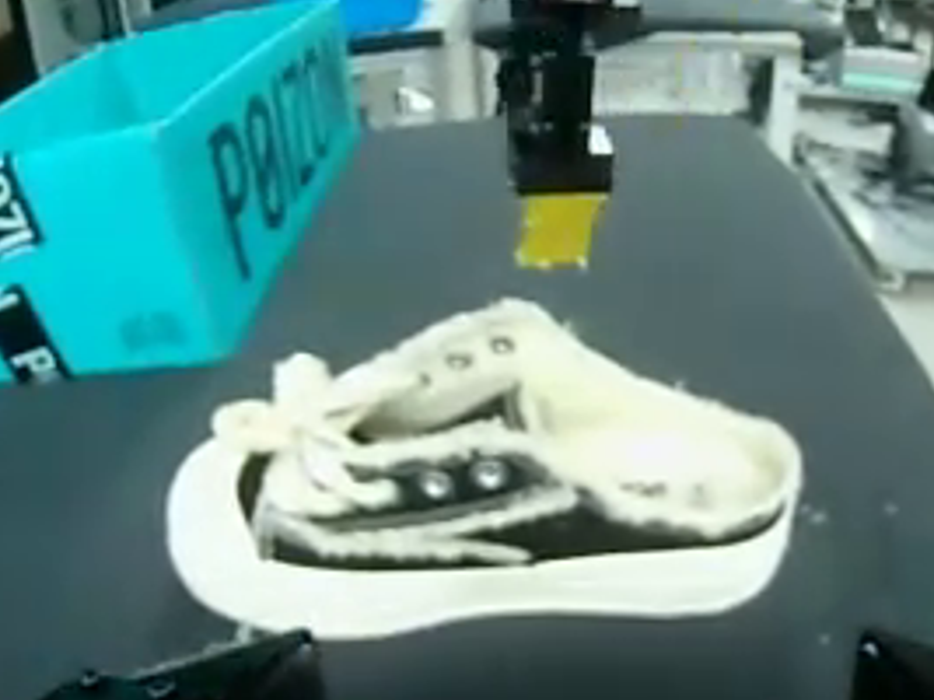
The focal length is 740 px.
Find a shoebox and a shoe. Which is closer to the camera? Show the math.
Shoebox: at (110, 225), depth ≈ 35.0 cm
Shoe: at (487, 470), depth ≈ 23.2 cm
Comparison: 23.2 < 35.0
Closer to the camera: shoe
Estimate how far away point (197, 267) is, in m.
0.380
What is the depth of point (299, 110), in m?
0.534
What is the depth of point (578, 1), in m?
0.193
